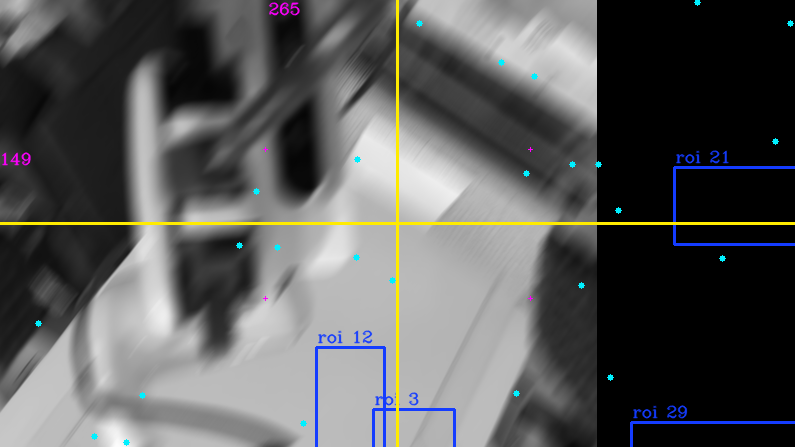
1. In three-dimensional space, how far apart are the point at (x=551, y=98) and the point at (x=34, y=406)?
1.21 m
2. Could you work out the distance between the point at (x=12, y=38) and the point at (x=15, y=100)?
0.18 m
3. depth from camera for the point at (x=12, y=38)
1.63 m
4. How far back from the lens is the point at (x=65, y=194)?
2.12 m
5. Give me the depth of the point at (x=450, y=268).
1.60 m
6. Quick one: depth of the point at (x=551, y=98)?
0.57 m
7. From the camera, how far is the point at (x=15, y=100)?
1.69 m
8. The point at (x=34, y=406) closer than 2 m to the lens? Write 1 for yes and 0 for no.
1
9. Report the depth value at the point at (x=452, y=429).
1.46 m
